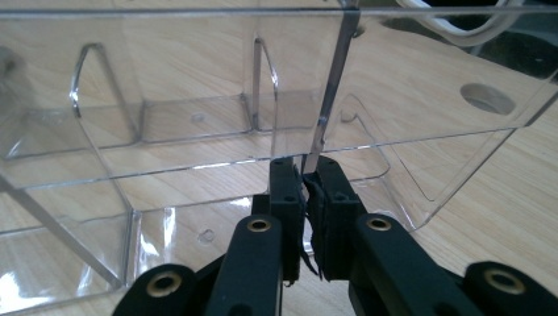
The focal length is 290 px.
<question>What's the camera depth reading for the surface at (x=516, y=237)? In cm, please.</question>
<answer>~16.9 cm</answer>
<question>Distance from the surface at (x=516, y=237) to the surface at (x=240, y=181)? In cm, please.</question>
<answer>~17.0 cm</answer>
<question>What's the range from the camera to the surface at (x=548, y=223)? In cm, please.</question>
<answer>~17.8 cm</answer>
